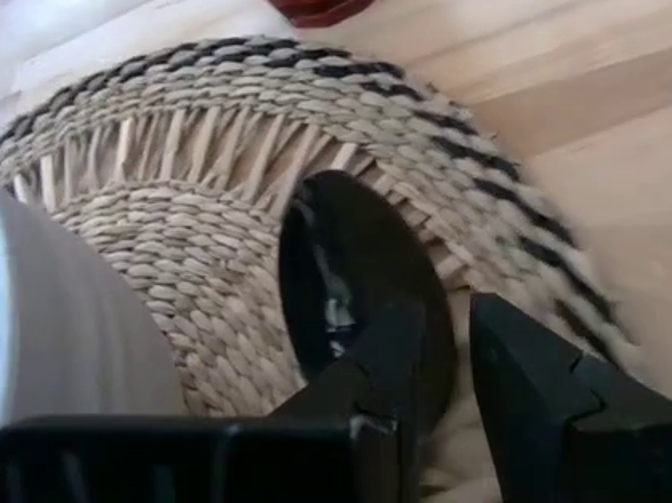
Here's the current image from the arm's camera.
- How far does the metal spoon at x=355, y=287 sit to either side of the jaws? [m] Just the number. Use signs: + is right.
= -0.021
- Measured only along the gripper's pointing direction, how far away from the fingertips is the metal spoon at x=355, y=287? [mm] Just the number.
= 6
